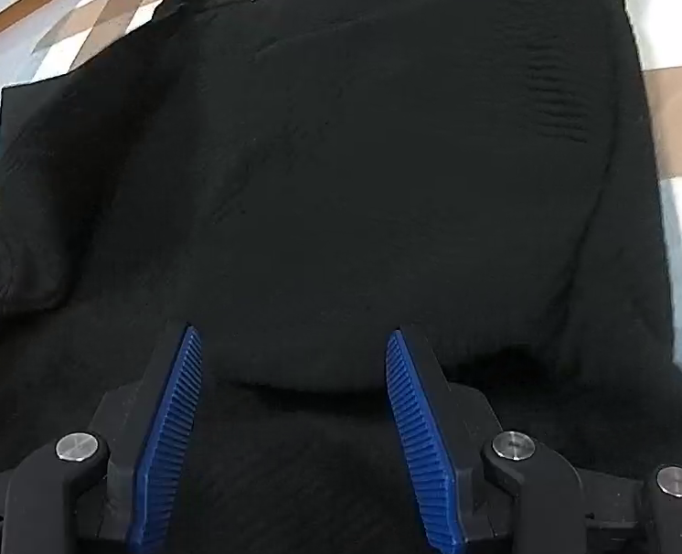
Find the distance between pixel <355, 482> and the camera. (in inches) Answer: 7.2 inches from the camera.
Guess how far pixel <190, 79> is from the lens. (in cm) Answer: About 34.9 centimeters from the camera.
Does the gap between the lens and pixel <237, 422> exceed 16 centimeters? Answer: Yes.
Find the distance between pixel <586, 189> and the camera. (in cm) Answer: The camera is 20.0 centimeters from pixel <586, 189>.
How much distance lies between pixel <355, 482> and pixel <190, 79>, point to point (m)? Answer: That's roughly 0.283 meters.
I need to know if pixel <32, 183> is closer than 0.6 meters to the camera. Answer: Yes.
